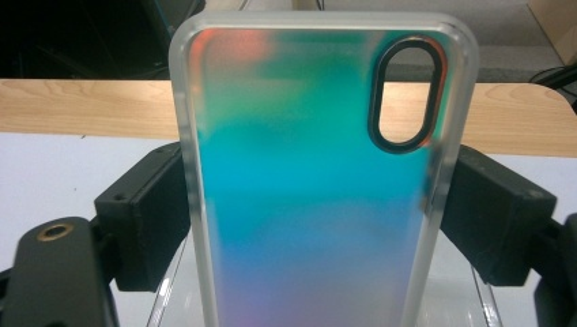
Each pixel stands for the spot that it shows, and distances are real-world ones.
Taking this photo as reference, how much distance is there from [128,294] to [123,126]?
0.592ft

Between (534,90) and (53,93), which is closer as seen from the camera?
(534,90)

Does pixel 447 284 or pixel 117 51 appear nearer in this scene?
pixel 447 284

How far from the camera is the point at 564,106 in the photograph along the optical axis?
249mm

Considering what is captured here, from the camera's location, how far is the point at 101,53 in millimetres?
1208

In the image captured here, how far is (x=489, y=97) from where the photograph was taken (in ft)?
0.87

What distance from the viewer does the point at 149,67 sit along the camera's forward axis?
1.39 metres

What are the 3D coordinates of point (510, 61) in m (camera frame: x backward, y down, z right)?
(-1.380, -0.476, 1.048)

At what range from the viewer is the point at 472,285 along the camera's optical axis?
15.1 cm

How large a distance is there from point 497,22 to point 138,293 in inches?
80.81

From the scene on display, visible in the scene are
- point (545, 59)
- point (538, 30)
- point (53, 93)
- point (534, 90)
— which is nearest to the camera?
point (534, 90)

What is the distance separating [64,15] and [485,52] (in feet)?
6.04

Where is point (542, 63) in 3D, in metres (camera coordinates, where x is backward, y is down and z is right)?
(-1.353, -0.460, 1.171)

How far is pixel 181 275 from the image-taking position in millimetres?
169

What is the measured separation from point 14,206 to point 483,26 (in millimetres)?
2012

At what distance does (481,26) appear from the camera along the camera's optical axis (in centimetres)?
158.7

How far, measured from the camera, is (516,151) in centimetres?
22.6

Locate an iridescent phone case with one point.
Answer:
[320, 169]
